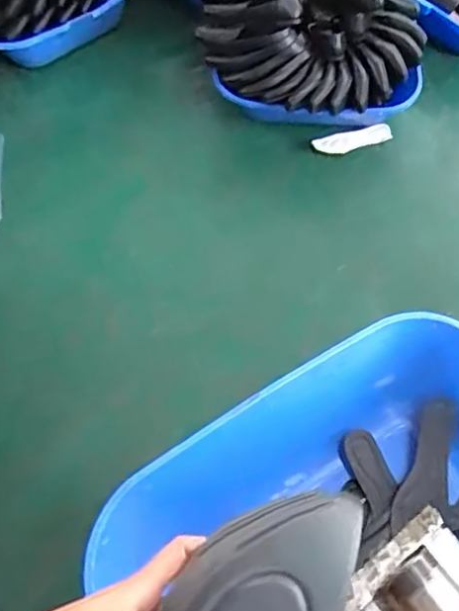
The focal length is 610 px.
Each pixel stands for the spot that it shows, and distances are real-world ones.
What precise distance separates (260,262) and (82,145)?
675 millimetres

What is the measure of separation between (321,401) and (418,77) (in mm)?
1063

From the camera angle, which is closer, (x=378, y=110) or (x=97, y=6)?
(x=378, y=110)

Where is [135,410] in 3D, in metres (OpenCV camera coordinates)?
(-0.217, 0.257, 1.620)

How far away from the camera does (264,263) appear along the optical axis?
168.5 centimetres

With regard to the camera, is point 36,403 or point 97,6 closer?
point 36,403

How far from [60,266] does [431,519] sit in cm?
154.2

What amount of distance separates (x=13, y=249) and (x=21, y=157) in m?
0.278

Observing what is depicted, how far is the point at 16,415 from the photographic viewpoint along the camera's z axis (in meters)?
1.579

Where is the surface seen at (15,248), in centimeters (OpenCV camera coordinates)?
(-57.2, -16.8, 184.2)

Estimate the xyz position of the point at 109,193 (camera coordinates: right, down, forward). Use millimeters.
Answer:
(-339, -345, 1919)

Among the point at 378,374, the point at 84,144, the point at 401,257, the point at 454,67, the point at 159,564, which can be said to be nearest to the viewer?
the point at 159,564

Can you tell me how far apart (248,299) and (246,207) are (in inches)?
12.00

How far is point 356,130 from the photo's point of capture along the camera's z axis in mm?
1686

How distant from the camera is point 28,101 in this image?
1.918 meters

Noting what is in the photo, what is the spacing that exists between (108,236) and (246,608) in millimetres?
1639

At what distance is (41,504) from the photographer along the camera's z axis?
5.243 feet

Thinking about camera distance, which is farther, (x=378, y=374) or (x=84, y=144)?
(x=84, y=144)

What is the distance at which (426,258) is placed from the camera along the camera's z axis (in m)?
1.556

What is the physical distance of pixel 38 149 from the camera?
1.912 m

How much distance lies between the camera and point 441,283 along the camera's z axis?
60.44 inches

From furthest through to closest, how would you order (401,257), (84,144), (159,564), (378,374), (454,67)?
(84,144) → (454,67) → (401,257) → (378,374) → (159,564)

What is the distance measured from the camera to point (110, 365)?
5.430 feet
